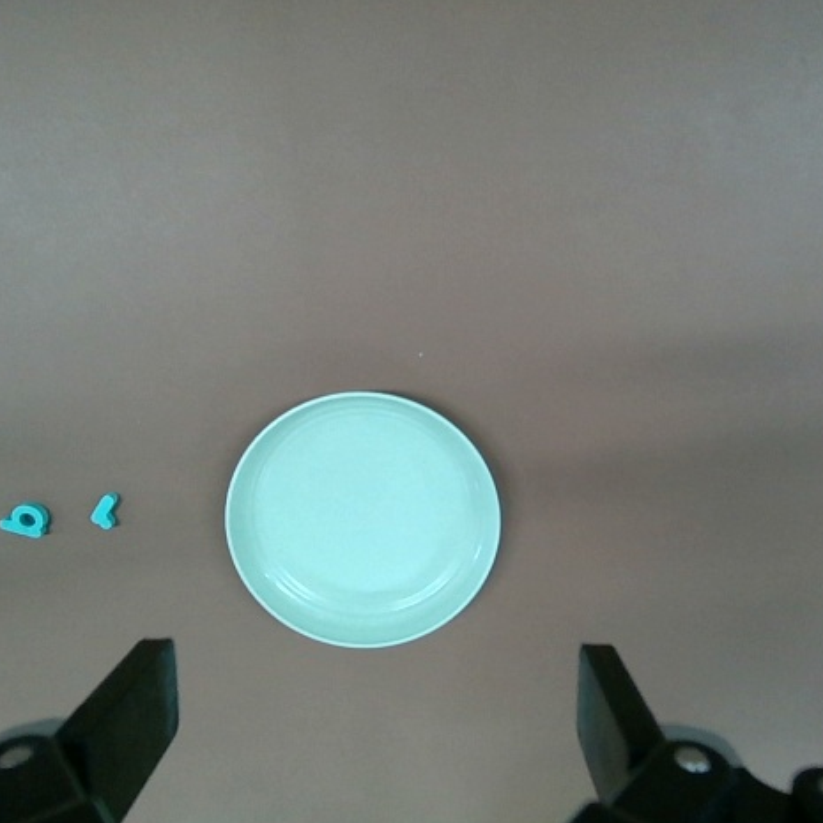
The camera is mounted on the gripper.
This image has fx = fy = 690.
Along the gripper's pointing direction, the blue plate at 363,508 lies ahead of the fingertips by 34.8 centimetres.
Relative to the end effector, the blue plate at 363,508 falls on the left.
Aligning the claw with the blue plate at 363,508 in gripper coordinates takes 3.5 centimetres left and 5.5 centimetres down.
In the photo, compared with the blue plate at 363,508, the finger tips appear lower.
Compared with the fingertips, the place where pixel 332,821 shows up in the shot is lower.
